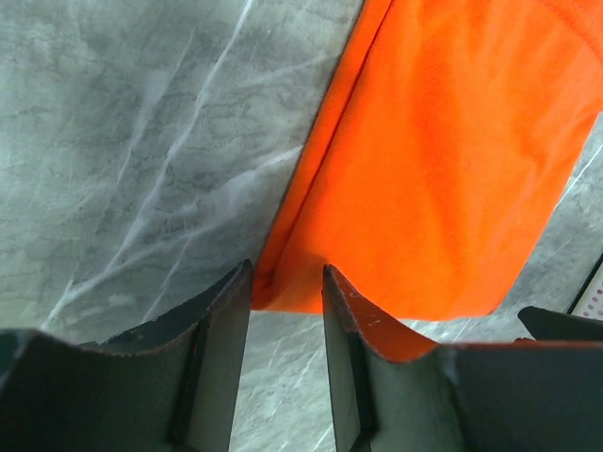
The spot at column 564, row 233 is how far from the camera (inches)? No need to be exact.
13 inches
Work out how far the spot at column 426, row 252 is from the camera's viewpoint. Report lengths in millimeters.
185 millimeters
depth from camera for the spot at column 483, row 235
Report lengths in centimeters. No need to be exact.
20 centimeters
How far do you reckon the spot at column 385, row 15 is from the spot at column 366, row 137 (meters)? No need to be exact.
0.04 meters
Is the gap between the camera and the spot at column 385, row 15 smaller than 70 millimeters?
no
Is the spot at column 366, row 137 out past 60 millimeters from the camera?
yes
